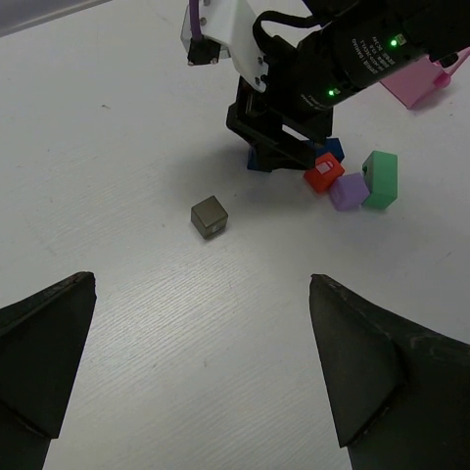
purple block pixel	(x=349, y=191)
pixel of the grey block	(x=210, y=216)
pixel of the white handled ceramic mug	not visible
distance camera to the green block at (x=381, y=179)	17 in
